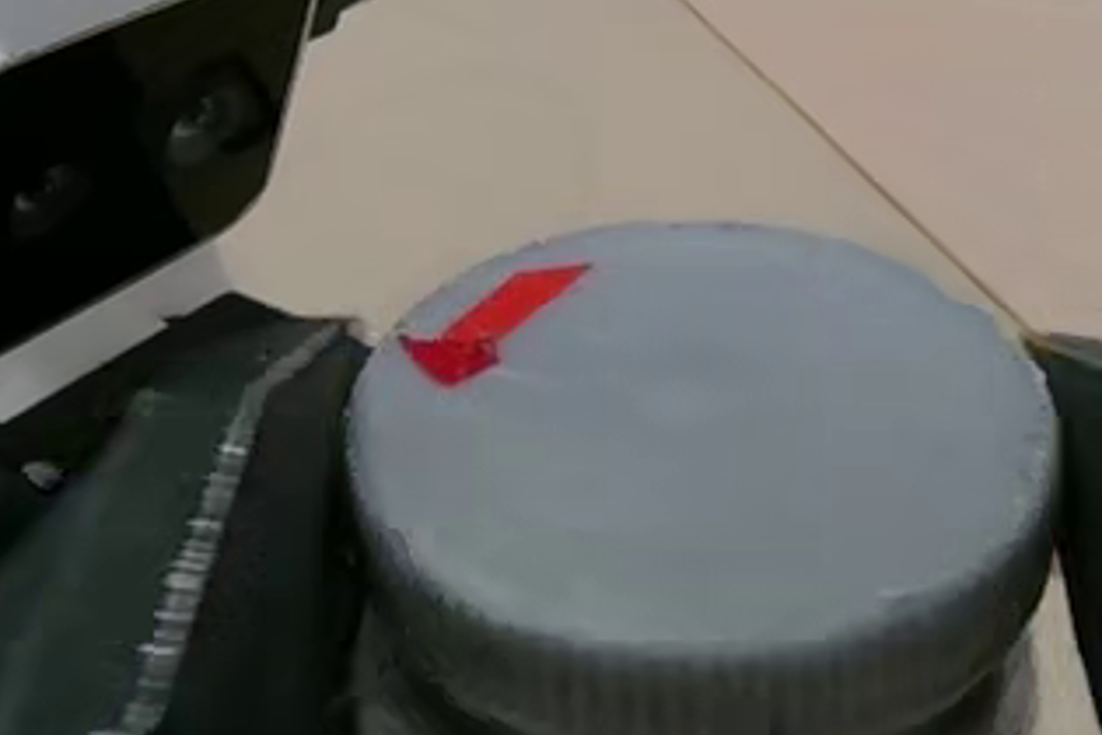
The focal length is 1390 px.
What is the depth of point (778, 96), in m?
0.51
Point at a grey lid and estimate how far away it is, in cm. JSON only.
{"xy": [697, 425], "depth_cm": 8.9}
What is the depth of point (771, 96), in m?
0.51
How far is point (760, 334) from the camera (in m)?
0.10
